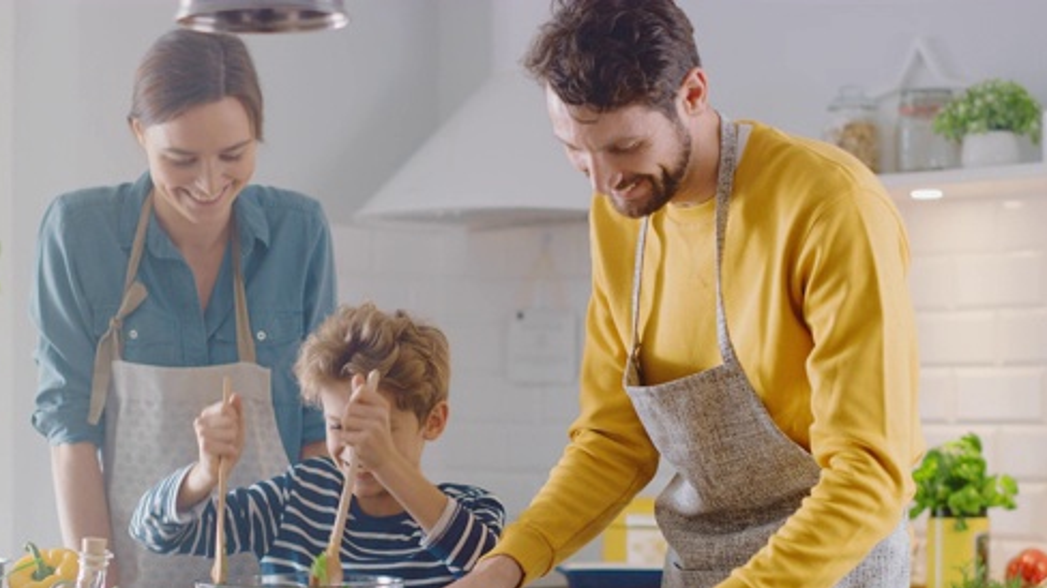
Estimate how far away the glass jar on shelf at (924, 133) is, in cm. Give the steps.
Endpoints: (927, 87), (927, 171)
Physical size ≈ 17.2 cm
Size in pixels = 171 - 87 = 84 px
Focal length ≈ 2110 px
Depth = focal length * physical size / size in pixels = 2110 * 17.2 / 84 = 432.0 cm
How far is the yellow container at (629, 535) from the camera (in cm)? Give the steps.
Endpoints: (639, 496), (639, 566)
Physical size ≈ 16.0 cm
Size in pixels = 566 - 496 = 70 px
Depth = focal length * physical size / size in pixels = 2110 * 16.0 / 70 = 482.3 cm
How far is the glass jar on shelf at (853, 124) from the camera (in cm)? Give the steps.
Endpoints: (842, 87), (879, 171)
Physical size ≈ 19.3 cm
Size in pixels = sqrt((879 - 842)^2 + (171 - 87)^2) = 92 px
Depth = focal length * physical size / size in pixels = 2110 * 19.3 / 92 = 442.6 cm
